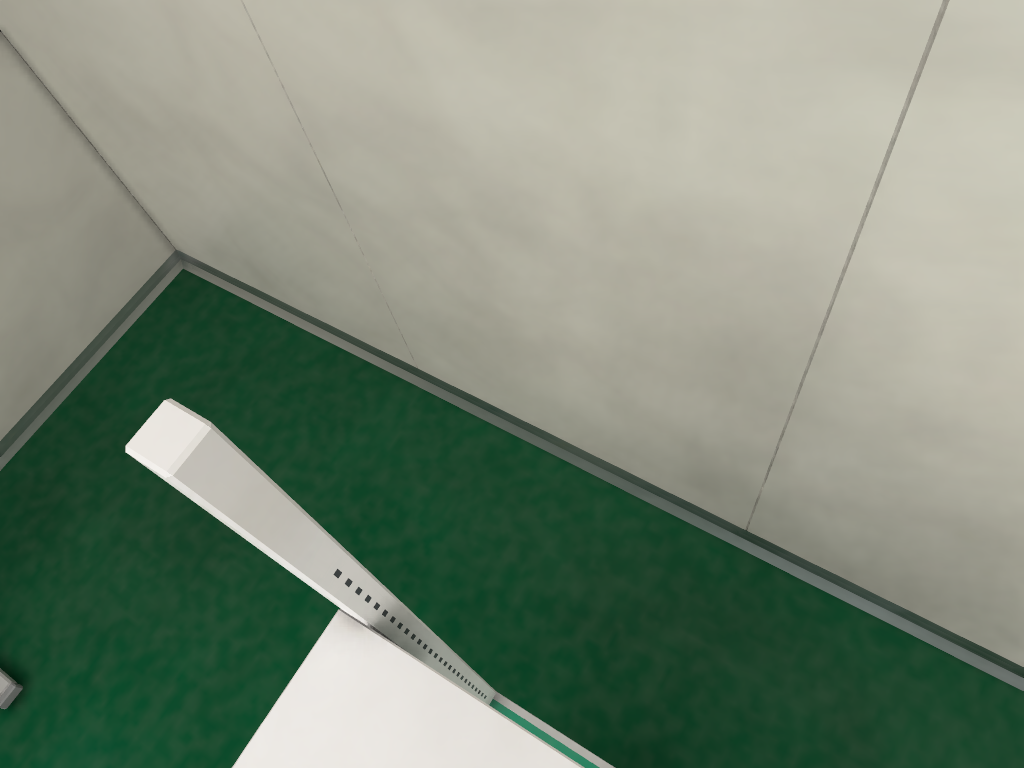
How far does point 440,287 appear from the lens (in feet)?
6.67

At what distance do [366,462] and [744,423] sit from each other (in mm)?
1288

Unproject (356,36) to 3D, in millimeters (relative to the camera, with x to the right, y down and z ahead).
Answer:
(-266, -595, 1372)

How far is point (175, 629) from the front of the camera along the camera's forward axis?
239.4cm

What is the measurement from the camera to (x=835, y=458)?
1.66 metres

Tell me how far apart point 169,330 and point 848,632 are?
8.061 ft

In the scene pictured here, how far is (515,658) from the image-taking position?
222.2 centimetres

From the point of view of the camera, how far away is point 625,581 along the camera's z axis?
228.2cm

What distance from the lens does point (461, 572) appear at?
2.36 m

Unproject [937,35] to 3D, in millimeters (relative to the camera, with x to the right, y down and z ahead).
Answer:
(444, -364, 836)

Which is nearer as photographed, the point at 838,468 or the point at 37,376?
the point at 838,468

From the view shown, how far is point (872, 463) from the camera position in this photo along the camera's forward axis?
1.60 metres

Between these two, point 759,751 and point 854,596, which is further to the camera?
point 854,596

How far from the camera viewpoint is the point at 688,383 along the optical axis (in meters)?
1.74

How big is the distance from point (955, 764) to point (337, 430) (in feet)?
6.43

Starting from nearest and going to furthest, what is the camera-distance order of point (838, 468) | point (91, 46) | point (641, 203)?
point (641, 203), point (838, 468), point (91, 46)

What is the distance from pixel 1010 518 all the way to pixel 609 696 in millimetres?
1100

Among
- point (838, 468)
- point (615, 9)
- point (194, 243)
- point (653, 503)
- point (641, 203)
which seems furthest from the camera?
point (194, 243)

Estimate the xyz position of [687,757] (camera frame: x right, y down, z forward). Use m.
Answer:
(0.449, 0.955, 2.048)

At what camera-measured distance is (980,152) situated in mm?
918

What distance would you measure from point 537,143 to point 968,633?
165.2 cm

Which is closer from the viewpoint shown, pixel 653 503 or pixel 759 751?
pixel 759 751

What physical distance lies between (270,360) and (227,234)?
46.5 cm
